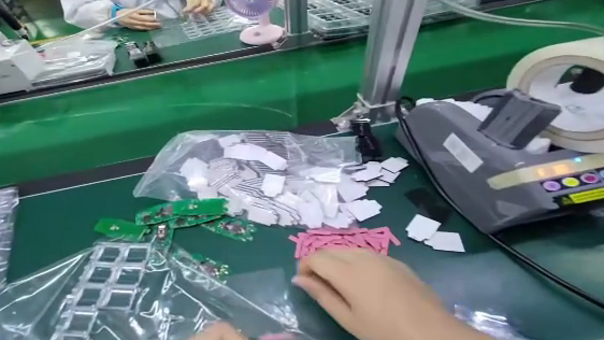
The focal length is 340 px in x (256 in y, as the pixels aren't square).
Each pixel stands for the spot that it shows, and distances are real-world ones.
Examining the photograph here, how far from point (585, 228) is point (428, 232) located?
0.562ft

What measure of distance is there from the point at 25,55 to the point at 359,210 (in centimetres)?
81.6

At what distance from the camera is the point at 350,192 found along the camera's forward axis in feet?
1.53

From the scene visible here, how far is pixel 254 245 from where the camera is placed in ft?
1.42

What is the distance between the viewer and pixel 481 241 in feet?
1.47

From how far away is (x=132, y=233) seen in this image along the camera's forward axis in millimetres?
431

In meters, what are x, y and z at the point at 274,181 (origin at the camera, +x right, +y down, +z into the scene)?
(-0.038, 0.019, 0.459)

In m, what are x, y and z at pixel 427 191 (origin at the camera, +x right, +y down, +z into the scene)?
(0.155, 0.032, 0.488)

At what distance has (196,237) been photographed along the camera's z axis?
43.4cm

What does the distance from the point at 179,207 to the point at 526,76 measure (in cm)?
42.6

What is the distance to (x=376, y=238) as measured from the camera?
0.43 metres

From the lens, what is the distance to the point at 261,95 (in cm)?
91.0

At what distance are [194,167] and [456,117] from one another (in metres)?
0.34

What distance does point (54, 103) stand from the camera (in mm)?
719

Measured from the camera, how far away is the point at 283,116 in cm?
99.6

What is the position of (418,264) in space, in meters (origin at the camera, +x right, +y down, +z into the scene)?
(0.120, 0.131, 0.431)

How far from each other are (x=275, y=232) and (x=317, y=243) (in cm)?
5.2
